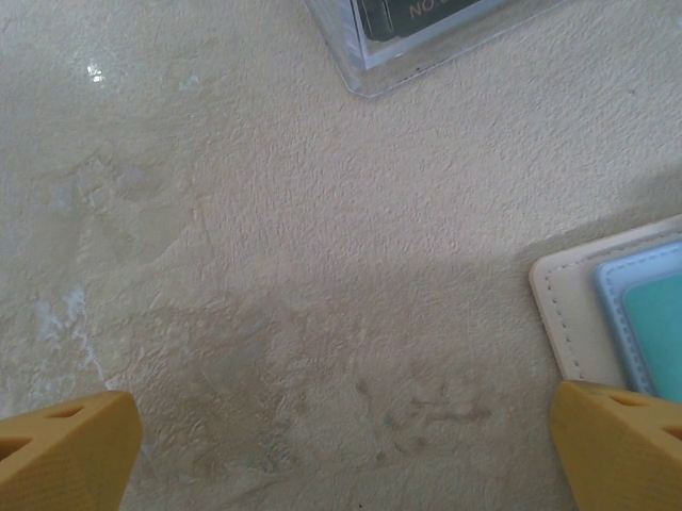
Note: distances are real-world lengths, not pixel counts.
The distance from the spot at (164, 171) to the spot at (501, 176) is 3.3 inches.
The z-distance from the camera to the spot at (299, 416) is 3.9 inches.
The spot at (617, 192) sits 3.8 inches from the camera.
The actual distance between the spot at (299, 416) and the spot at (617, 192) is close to 3.6 inches.
